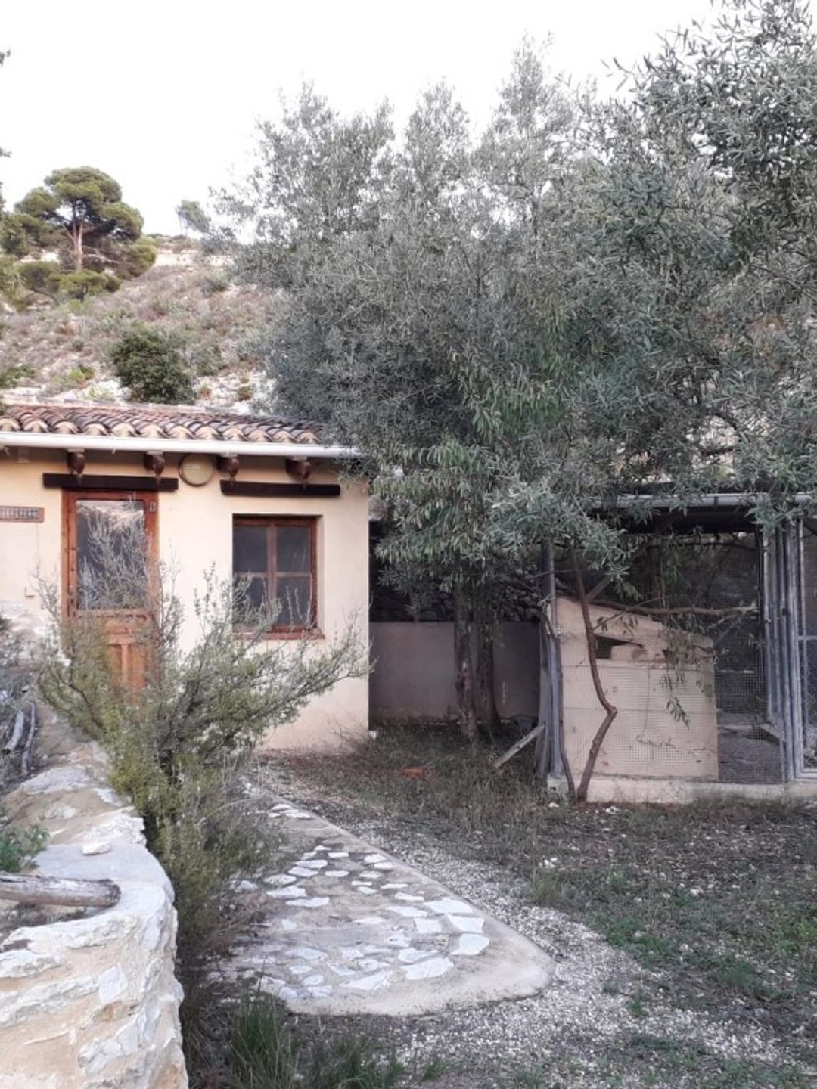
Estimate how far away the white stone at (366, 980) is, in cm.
469.9
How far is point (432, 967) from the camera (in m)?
4.875
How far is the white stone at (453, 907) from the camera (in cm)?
573.0
